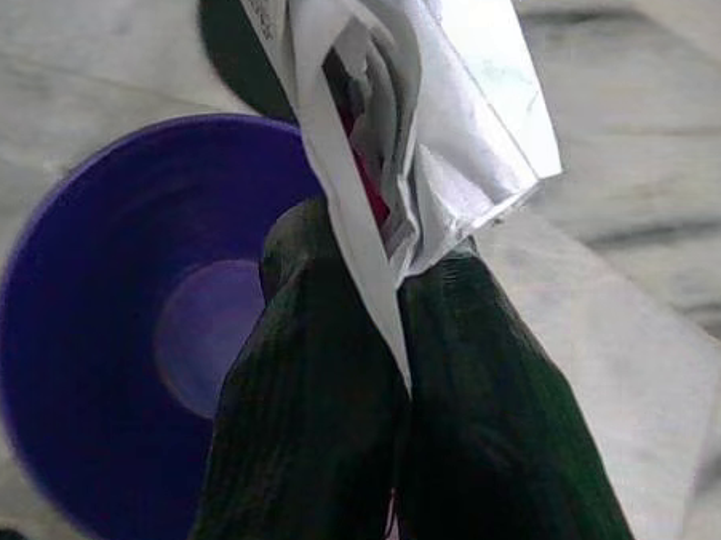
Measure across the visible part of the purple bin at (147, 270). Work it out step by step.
True size ≈ 23.5 cm
Endpoints: (56, 505), (208, 115)
Size in pixels = √((208 - 56)² + (505 - 115)²) = 419 px
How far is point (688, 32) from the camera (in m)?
0.817
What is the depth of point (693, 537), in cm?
66.1
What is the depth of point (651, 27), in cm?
81.2
